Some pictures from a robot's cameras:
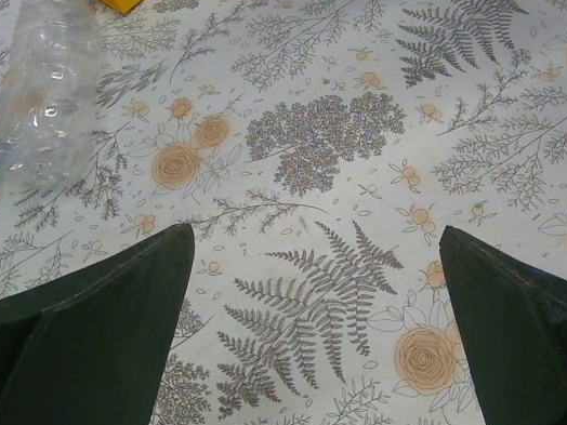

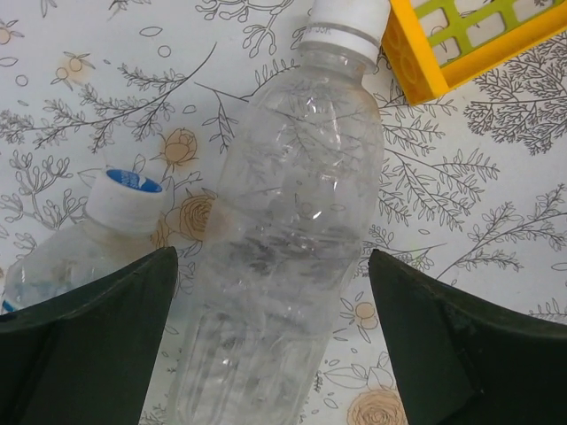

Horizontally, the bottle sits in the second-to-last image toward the left.
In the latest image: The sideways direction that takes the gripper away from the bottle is right.
